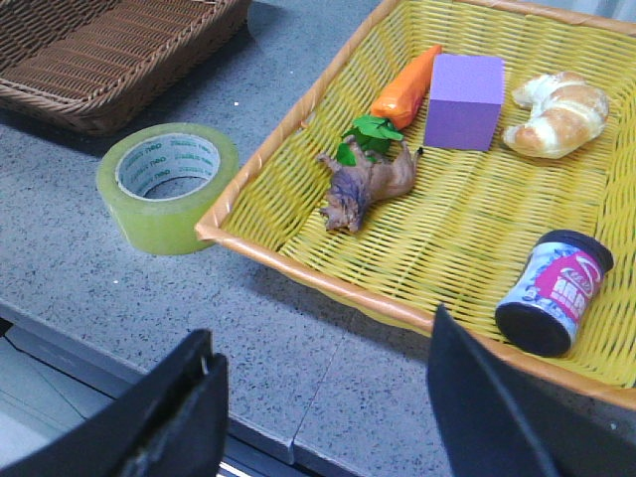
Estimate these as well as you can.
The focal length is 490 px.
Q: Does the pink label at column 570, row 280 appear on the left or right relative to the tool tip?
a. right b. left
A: a
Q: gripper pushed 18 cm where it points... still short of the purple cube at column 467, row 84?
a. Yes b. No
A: a
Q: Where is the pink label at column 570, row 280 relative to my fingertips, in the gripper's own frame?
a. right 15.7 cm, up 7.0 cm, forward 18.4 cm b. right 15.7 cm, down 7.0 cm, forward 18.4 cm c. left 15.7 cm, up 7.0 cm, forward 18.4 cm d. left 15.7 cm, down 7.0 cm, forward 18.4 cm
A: b
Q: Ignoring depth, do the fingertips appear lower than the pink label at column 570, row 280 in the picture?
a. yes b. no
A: a
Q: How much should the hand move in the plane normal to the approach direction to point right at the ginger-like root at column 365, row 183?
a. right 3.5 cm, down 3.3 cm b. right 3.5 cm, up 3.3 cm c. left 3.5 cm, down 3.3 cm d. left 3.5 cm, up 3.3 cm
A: a
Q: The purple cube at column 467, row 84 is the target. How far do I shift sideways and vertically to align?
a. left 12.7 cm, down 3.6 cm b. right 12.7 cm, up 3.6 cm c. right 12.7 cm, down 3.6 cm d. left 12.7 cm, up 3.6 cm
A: b
